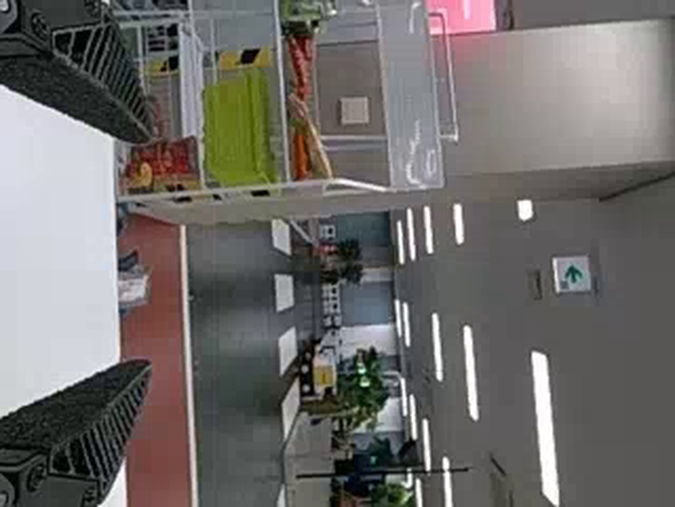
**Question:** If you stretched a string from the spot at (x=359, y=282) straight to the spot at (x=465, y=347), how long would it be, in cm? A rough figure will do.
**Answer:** 355 centimetres

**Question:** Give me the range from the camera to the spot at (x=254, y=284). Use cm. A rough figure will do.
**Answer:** 527 centimetres

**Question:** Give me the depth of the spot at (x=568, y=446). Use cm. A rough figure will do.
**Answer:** 359 centimetres

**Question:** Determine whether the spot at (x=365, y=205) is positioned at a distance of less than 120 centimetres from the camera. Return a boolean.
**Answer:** false

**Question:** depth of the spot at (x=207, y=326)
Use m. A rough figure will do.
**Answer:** 3.49 metres

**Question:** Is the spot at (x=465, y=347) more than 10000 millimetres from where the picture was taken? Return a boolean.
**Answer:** false

